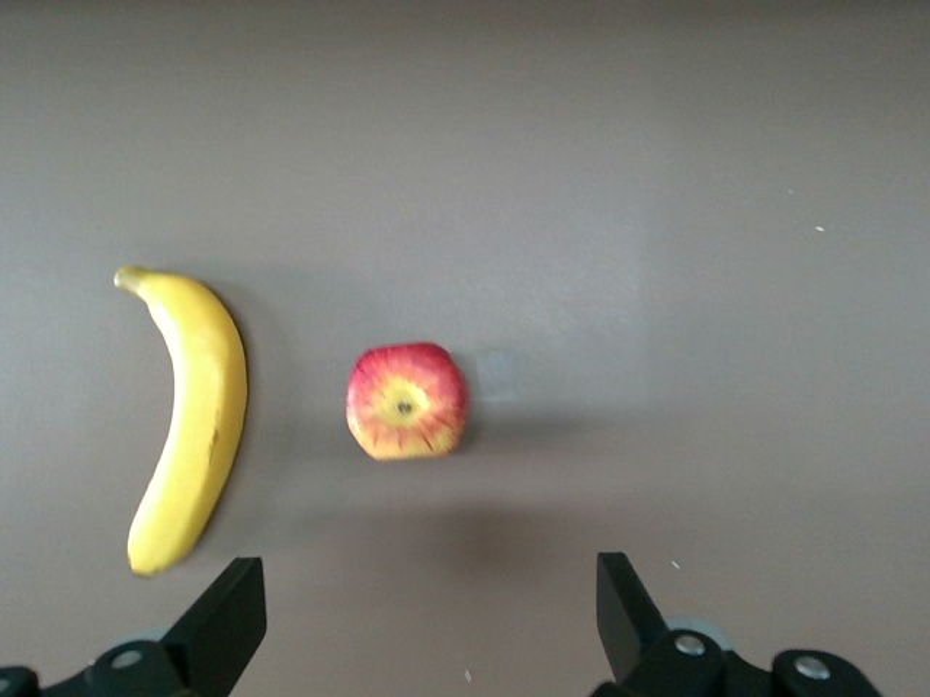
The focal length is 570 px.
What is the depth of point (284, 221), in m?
0.36
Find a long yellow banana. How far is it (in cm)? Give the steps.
Pixel: (198, 330)
Opposite edges: (177, 275), (192, 548)
Size in the image = √((192 - 177)² + (548 - 275)²) = 273 px
Actual size ≈ 17.0 cm
Depth = focal length × actual size / size in the image = 570 × 17.0 / 273 = 35.5 cm
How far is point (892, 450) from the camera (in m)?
0.34
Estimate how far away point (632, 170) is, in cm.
34.6
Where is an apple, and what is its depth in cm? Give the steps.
Pixel: (409, 388)
Opposite edges: (346, 401), (468, 401)
Size in the image = 468 - 346 = 122 px
Actual size ≈ 6.7 cm
Depth = focal length × actual size / size in the image = 570 × 6.7 / 122 = 31.3 cm
